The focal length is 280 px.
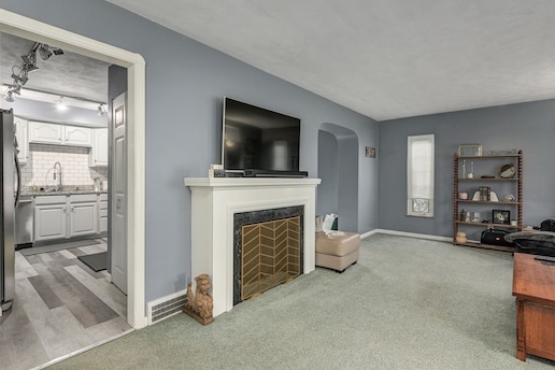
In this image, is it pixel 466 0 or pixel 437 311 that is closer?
pixel 466 0

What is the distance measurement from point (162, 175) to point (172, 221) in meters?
0.43

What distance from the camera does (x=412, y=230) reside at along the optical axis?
20.0ft

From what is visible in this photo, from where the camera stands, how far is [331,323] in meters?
2.47

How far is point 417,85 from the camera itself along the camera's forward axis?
401 centimetres

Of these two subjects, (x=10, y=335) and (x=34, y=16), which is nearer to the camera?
(x=34, y=16)

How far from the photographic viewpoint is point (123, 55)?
2263 mm

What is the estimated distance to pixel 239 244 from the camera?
2859 mm

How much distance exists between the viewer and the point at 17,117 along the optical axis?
5.15m

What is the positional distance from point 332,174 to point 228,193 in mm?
4051

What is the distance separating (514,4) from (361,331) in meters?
2.80

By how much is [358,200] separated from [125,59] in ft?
15.8

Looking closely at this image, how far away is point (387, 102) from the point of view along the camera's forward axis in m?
4.98

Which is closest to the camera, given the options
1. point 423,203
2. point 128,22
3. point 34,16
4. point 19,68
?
point 34,16

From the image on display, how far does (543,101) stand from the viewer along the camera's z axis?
15.4ft

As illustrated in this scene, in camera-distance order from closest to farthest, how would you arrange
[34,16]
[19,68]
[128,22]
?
[34,16] < [128,22] < [19,68]

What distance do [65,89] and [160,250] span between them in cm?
383

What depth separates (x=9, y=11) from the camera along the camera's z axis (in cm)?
177

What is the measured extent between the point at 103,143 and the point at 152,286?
4.81 meters

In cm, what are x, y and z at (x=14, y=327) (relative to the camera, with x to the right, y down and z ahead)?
(-218, 118, 246)

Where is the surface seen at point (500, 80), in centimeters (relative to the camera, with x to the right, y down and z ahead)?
(304, -143, 372)

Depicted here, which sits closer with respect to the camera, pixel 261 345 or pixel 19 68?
pixel 261 345

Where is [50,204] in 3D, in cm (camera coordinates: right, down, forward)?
(-405, 35, 522)
